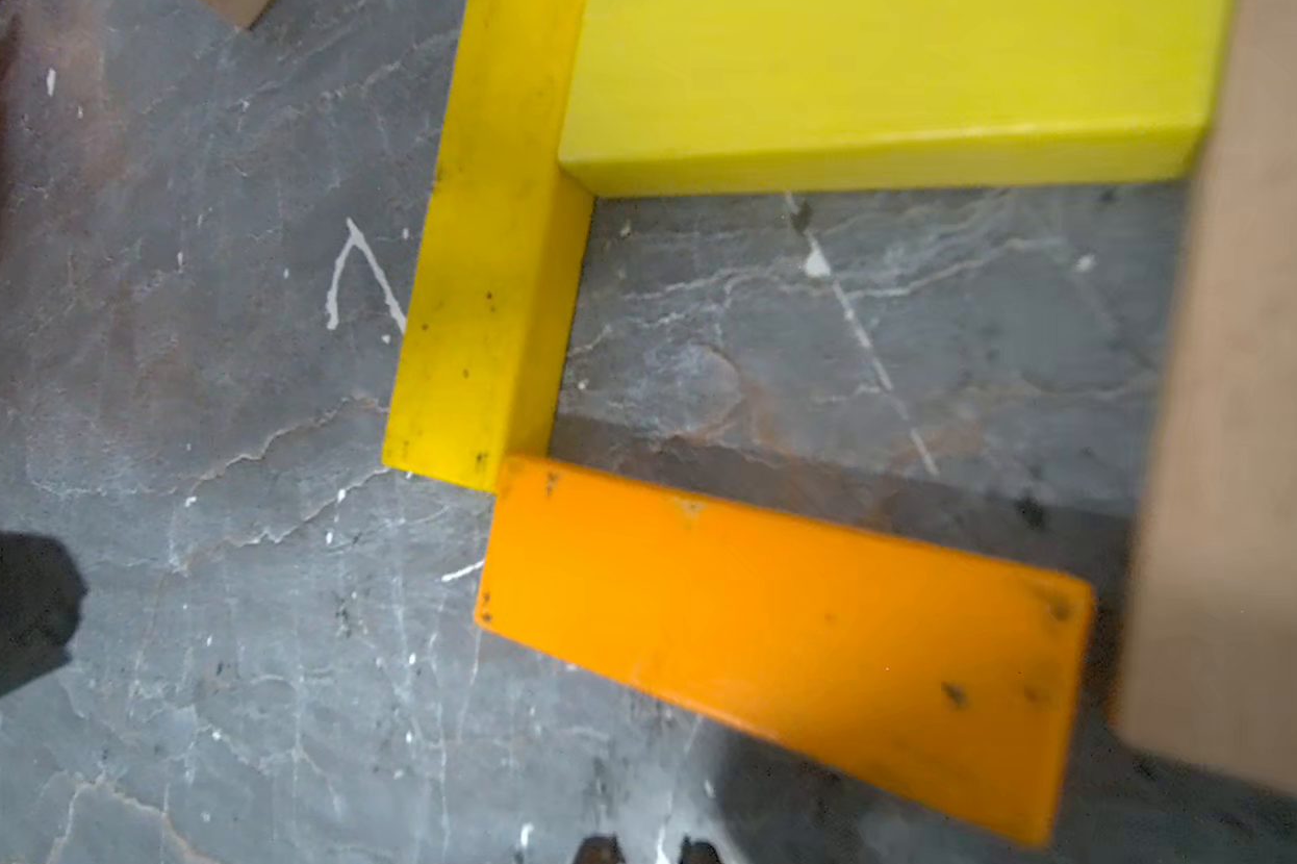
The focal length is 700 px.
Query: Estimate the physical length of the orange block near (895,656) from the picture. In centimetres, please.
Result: 8.5 cm.
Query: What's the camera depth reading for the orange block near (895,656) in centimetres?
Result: 8.5 cm.
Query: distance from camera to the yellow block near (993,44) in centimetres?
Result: 8.5 cm.
